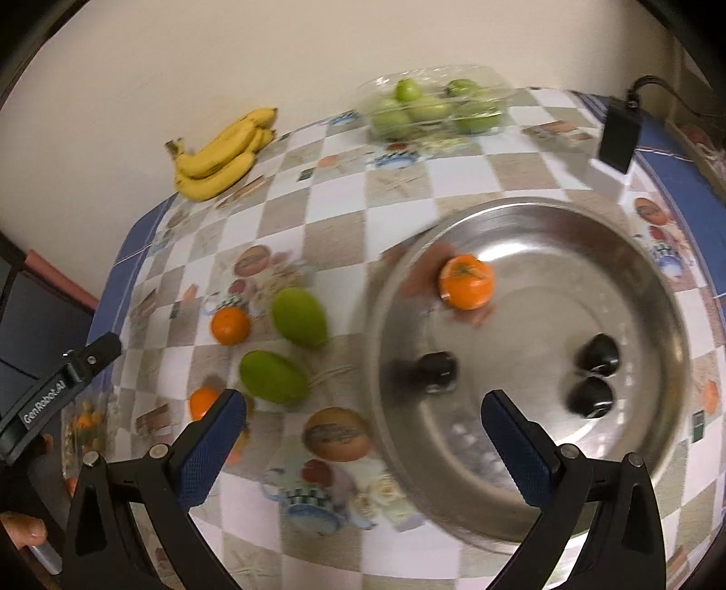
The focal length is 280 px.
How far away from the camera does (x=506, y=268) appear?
0.623ft

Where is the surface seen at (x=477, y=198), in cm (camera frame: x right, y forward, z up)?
(10.6, 22.4, 10.5)

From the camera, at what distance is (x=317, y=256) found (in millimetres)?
256

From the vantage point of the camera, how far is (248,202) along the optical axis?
34.1 cm

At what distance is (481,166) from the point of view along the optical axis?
0.238 m

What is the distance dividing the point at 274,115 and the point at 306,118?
0.057 m

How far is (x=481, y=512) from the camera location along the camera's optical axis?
12.0 cm

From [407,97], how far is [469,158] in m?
0.141

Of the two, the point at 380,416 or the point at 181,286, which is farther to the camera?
the point at 181,286

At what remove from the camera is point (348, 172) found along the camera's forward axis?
0.960ft

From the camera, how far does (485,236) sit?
0.189 metres

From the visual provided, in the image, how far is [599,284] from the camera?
15.7 cm

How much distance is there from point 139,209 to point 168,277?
417 mm

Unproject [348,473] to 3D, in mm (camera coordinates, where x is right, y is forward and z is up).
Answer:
(-9, 169, -111)

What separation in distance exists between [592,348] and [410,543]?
0.173 meters

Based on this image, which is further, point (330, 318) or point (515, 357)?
point (330, 318)

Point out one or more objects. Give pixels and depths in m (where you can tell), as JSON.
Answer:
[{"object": "black adapter", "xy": [620, 136]}, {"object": "steel bowl", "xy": [616, 431]}, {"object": "orange", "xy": [230, 326], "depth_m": 0.226}]

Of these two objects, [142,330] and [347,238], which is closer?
[347,238]
